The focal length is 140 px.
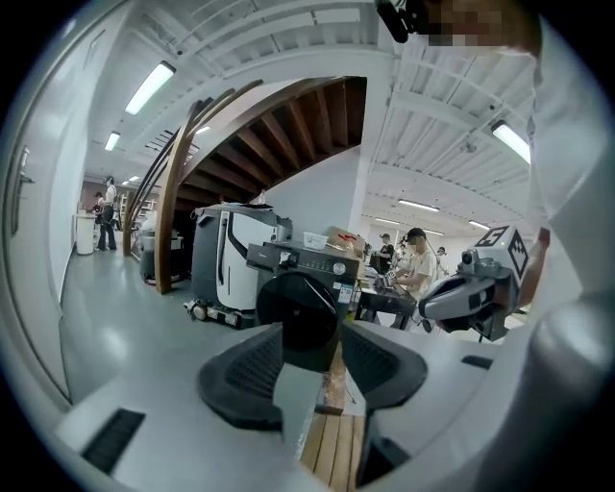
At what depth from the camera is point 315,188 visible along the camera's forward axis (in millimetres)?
2207

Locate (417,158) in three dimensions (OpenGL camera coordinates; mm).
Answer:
(1876, 1529, -1921)

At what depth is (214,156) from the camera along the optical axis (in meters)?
1.30

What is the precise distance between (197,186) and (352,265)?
6.614 ft

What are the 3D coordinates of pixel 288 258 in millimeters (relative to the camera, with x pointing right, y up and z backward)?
(-116, -68, -830)

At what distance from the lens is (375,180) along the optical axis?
316.4 centimetres

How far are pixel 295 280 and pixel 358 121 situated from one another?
2.16 m

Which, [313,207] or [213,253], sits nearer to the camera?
[213,253]

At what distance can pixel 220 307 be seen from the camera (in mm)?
1093

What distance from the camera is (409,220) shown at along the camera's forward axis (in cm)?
454.0

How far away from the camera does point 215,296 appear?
1057 mm

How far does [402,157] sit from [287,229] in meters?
2.36

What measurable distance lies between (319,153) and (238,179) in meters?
1.31

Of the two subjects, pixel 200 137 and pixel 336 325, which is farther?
pixel 200 137

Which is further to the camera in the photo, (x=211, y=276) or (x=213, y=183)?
(x=213, y=183)

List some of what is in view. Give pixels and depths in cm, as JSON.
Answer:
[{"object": "dark front-loading washing machine", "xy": [300, 306], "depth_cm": 77.6}, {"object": "white appliance", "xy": [231, 255], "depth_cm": 104.6}]

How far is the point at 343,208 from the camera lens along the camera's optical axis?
2191 mm

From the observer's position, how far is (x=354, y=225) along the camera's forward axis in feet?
7.97
